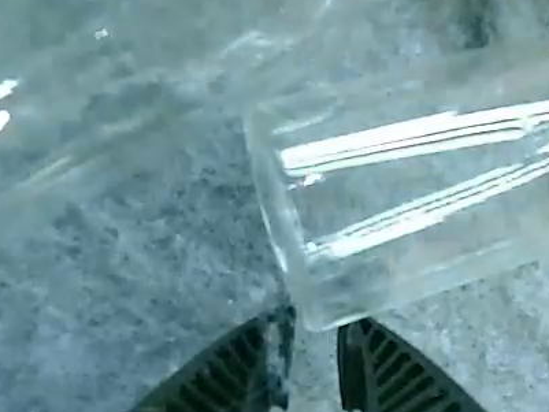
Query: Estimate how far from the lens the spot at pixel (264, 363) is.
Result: 11.1 centimetres
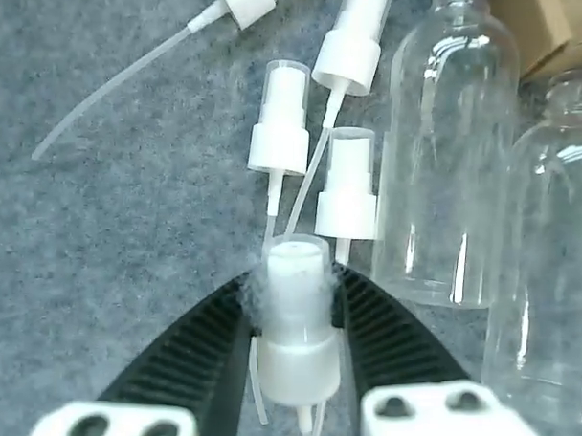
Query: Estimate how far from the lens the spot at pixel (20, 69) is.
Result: 19.8 centimetres
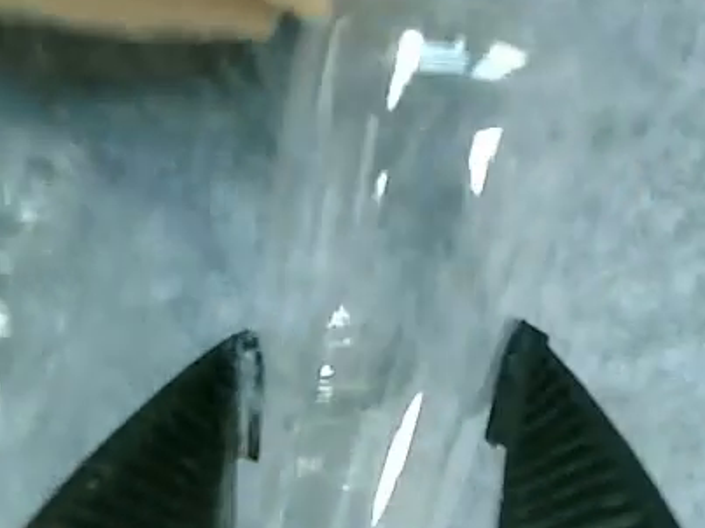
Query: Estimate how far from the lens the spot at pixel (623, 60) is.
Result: 12.0 centimetres
